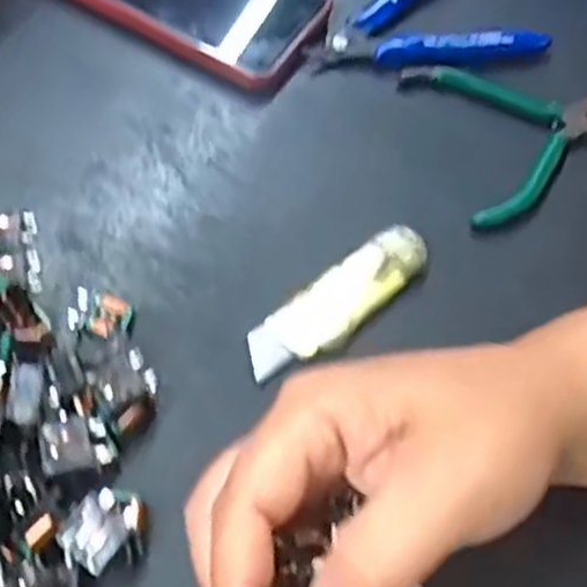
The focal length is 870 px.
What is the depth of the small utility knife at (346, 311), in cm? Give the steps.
Edges: (253, 374), (425, 241)
Physical size across the line of sight ≈ 8.9 cm
Size in the image = √((425 - 253)² + (374 - 241)²) = 217 px
Depth = focal length · physical size / size in the image = 870 · 8.9 / 217 = 35.7 cm
